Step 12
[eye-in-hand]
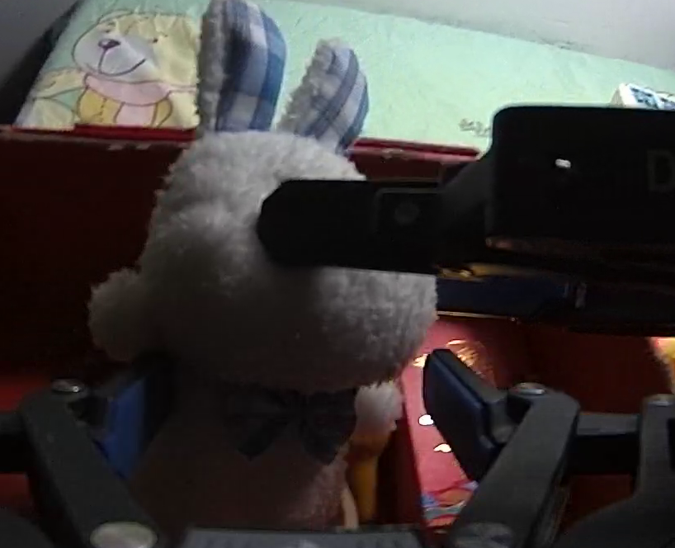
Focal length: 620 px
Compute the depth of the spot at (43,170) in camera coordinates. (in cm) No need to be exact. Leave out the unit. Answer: 24
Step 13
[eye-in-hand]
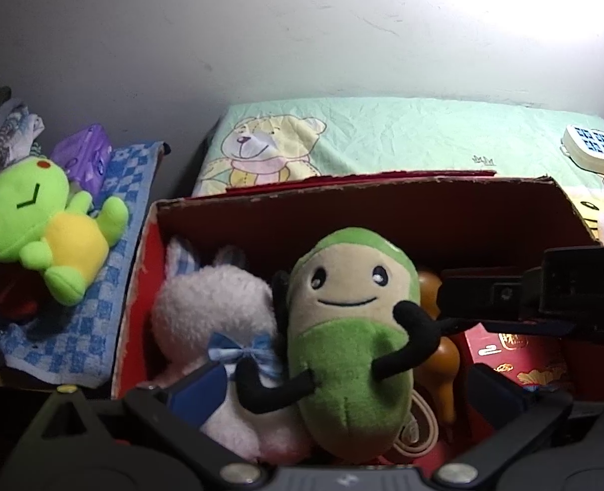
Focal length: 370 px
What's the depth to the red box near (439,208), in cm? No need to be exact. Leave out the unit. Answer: 25
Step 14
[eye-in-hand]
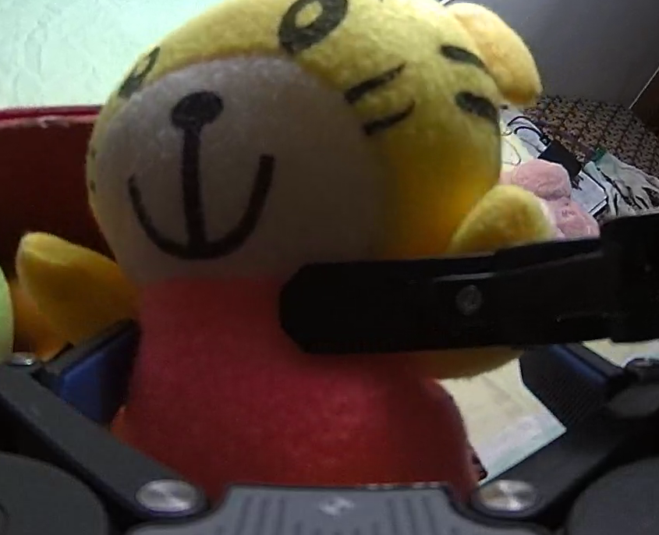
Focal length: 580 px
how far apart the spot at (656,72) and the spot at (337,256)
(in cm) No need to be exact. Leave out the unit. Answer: 154
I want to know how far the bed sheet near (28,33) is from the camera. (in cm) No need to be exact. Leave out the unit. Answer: 44
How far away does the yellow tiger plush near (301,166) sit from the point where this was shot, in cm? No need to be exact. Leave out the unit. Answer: 11
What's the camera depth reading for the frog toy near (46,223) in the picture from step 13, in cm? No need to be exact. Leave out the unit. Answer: 33
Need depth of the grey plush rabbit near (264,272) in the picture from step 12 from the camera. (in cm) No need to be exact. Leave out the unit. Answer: 13
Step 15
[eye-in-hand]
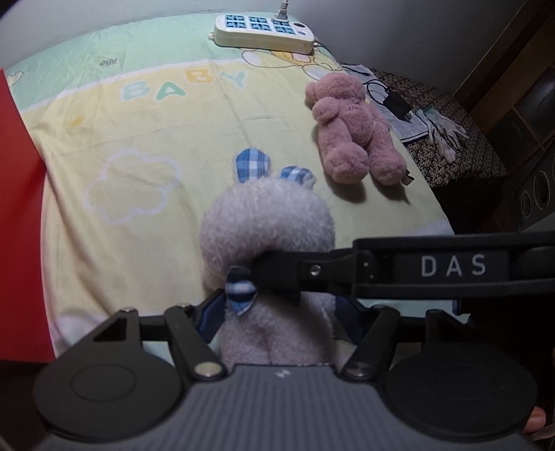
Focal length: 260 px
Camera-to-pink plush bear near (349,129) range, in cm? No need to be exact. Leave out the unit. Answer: 25
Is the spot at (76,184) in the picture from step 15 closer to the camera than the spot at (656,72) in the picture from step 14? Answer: Yes.
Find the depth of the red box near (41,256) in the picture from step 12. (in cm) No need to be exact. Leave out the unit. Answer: 27
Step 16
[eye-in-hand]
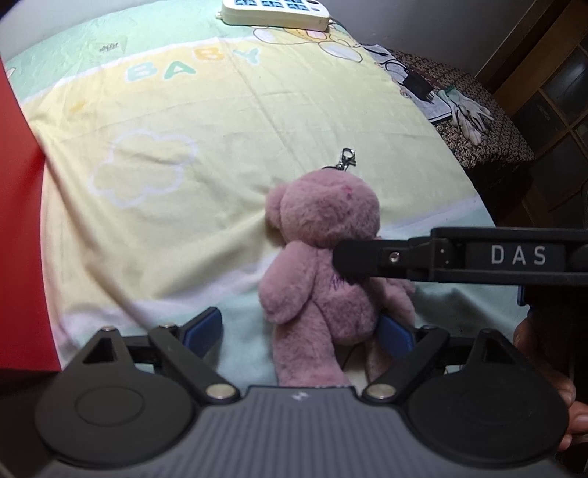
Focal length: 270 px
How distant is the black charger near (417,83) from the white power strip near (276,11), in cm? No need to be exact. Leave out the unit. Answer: 39
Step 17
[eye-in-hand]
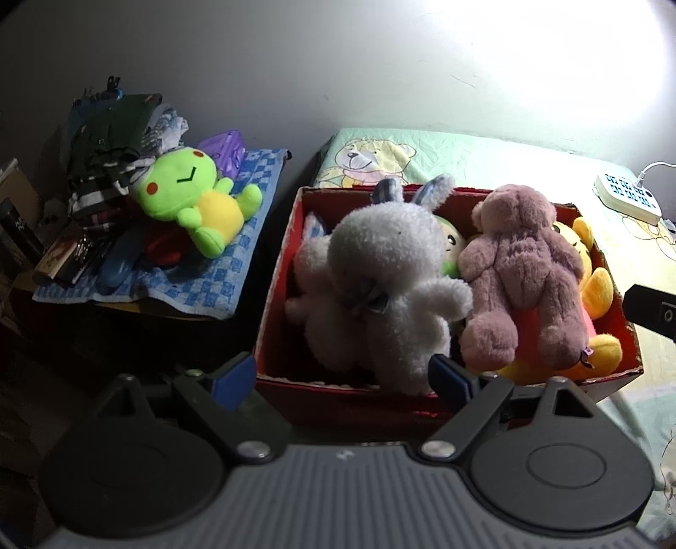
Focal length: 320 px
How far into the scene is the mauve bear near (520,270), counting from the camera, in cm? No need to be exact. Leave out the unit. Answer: 20
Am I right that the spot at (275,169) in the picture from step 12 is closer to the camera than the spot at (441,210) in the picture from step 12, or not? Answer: No.
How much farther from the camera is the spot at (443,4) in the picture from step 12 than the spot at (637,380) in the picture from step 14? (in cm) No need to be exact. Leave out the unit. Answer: 56
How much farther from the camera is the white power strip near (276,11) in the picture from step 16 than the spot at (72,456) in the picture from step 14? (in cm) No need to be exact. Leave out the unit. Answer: 22
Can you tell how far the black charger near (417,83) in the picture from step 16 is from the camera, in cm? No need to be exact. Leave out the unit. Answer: 52
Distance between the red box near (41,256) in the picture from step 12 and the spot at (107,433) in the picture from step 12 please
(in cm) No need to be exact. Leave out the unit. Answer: 20
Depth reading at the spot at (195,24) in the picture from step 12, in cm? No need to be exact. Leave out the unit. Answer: 53
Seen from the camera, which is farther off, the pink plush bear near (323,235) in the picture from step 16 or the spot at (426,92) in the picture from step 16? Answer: spot at (426,92) in the picture from step 16
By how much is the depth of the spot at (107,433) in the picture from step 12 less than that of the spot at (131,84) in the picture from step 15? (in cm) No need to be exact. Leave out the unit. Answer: 14
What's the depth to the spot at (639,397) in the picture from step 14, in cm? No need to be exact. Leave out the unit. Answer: 9
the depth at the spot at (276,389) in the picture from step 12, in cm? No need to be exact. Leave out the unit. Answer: 14
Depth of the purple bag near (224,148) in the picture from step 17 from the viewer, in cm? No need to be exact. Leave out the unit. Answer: 53
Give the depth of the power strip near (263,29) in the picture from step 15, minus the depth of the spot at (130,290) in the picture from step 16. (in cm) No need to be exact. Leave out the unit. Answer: 17
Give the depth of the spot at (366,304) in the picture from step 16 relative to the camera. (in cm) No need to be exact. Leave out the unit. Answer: 14
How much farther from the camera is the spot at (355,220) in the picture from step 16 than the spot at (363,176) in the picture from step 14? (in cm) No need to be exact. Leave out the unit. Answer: 4
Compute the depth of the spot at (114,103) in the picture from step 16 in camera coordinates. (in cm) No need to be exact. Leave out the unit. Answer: 20
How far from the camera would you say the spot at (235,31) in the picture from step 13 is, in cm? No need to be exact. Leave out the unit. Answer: 52
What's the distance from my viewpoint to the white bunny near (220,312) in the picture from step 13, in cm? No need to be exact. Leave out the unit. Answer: 19
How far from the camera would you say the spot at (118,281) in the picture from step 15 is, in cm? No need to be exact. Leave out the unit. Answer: 16
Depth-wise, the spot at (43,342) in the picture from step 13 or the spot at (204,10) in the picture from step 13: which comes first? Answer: spot at (43,342) in the picture from step 13
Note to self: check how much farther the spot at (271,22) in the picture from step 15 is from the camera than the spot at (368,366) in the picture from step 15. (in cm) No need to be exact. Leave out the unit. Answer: 28
